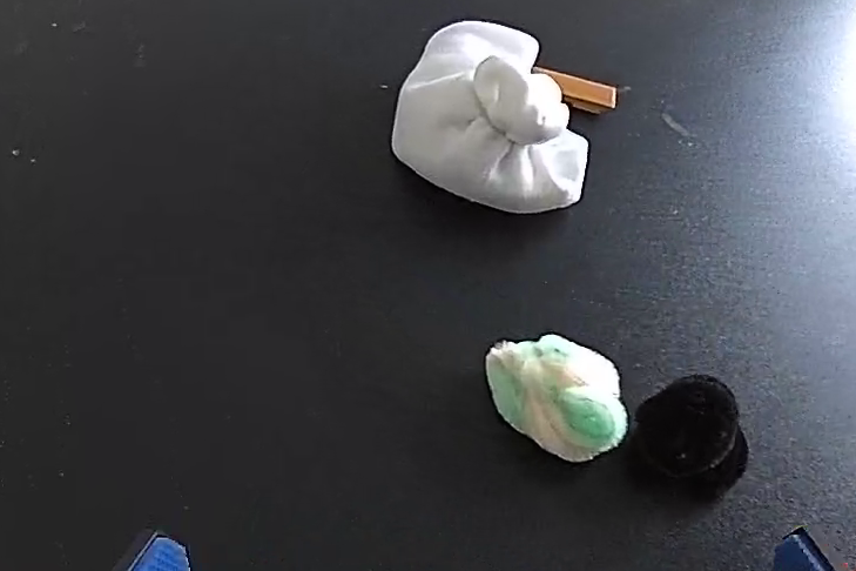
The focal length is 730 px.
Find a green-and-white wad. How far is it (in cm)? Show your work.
Location: (558, 397)
Opposite edges: (542, 336), (573, 463)
Apparent span = √((573 - 542)² + (463 - 336)²) = 131 px
Physical span ≈ 3.2 cm
Depth = focal length · physical span / apparent span = 730 · 3.2 / 131 = 17.8 cm
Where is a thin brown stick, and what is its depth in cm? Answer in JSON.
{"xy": [585, 89], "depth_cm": 24.6}
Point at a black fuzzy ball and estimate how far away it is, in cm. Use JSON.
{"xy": [691, 430], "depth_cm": 17.1}
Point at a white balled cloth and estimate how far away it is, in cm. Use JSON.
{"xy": [491, 119], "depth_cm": 18.9}
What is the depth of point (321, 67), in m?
0.238
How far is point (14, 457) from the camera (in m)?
0.153
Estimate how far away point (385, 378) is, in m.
0.182
